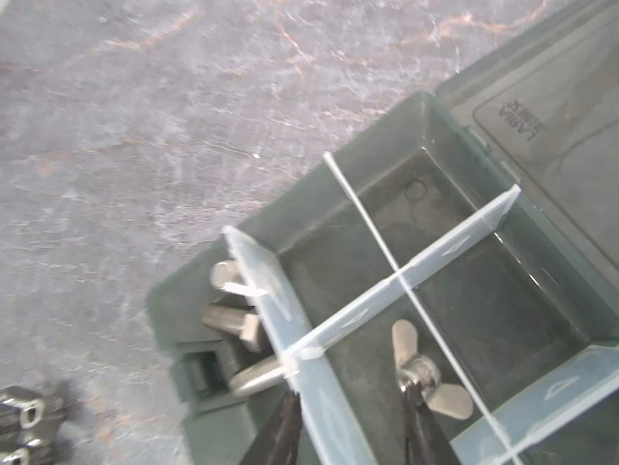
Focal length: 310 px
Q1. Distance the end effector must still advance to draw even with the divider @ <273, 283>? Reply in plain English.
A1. Looking down the gripper's axis, the fingertips are behind the divider @ <273, 283> by 8.7 cm.

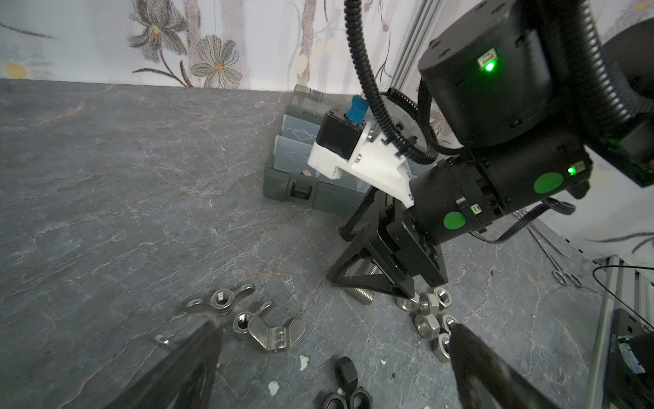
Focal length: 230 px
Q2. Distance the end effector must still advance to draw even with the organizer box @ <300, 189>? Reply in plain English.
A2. Looking down the gripper's axis, the fingertips are behind the organizer box @ <300, 189> by 21.0 cm.

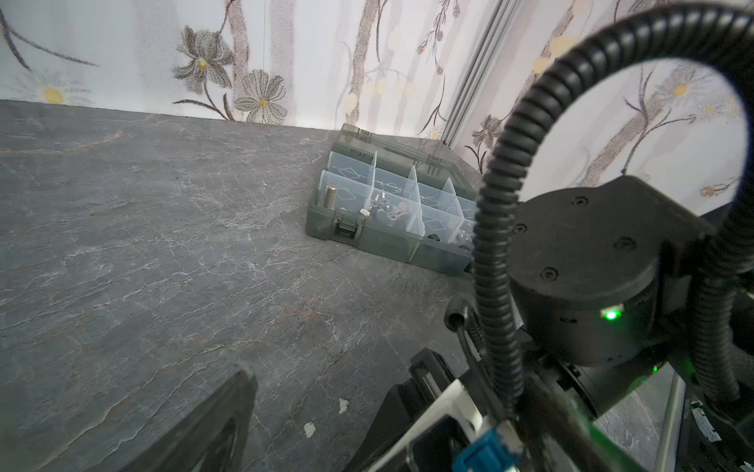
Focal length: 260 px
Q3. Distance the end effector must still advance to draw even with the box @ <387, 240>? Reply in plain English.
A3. Looking down the gripper's axis, the fingertips are behind the box @ <387, 240> by 23.3 cm.

